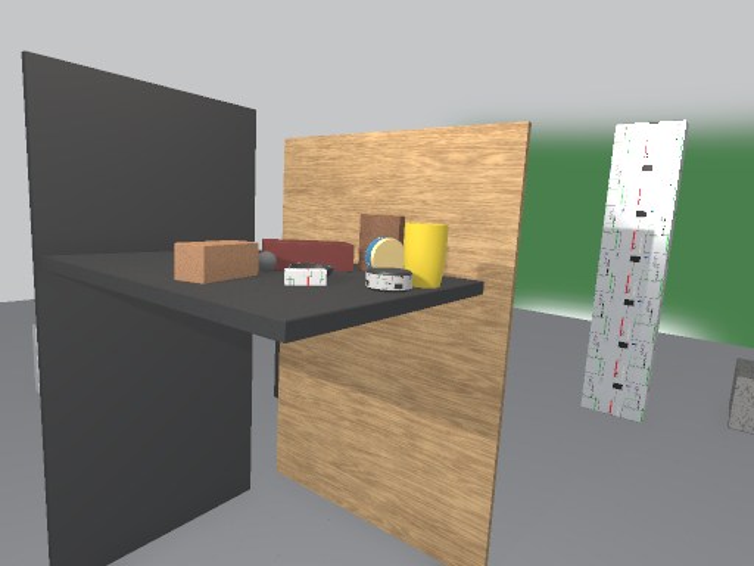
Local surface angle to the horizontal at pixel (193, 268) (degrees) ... 90°
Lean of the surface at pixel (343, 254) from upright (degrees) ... 0°
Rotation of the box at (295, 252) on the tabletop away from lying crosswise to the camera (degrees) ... 16°
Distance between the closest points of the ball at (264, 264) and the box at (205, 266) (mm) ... 33 millimetres
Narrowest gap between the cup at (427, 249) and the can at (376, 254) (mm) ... 56 millimetres
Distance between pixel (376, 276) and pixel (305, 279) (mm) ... 128 millimetres
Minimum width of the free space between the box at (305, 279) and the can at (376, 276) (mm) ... 71 millimetres
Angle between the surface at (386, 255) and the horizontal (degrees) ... 90°
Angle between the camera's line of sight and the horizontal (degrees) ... 9°
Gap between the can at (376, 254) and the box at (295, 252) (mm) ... 66 millimetres
